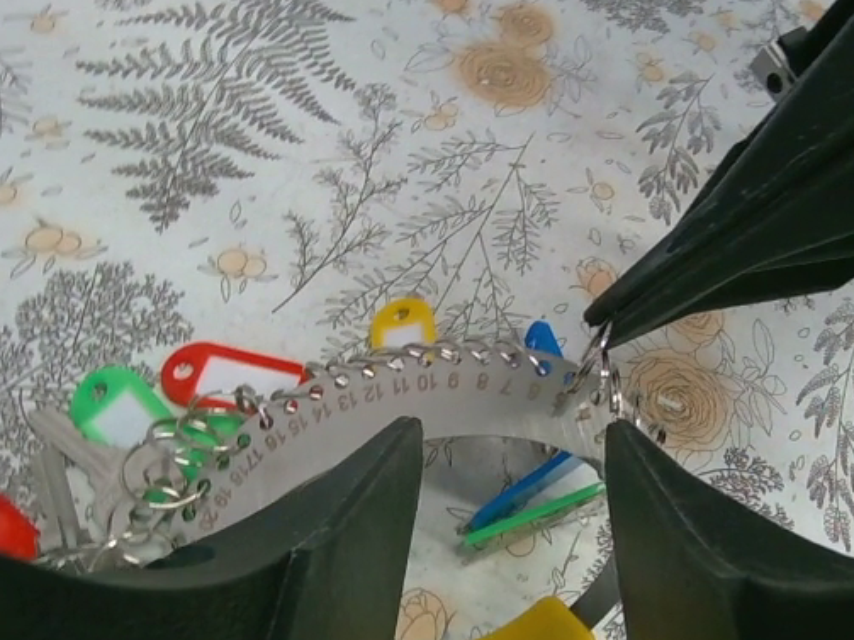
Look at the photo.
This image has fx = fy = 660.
In pixel coordinates, is x of the yellow tag seen at x=404, y=321 minus x of the red tag seen at x=201, y=369 positive or negative? positive
If you cut the photo vertically between the red tag seen at x=201, y=369 and the yellow tag seen at x=404, y=321, would the yellow tag seen at x=404, y=321 be on the left-hand piece? no
